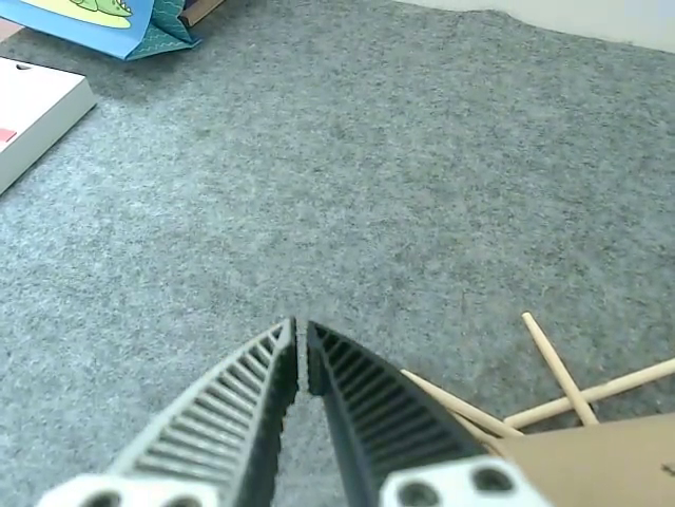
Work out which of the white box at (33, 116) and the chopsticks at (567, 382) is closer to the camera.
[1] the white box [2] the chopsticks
2
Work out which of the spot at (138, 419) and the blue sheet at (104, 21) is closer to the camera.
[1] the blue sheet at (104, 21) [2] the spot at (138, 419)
2
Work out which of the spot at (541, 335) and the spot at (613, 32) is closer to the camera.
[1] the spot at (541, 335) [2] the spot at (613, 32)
1
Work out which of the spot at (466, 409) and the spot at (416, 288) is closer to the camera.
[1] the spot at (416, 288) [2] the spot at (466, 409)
2
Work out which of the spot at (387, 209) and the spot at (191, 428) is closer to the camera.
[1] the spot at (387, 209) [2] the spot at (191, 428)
2
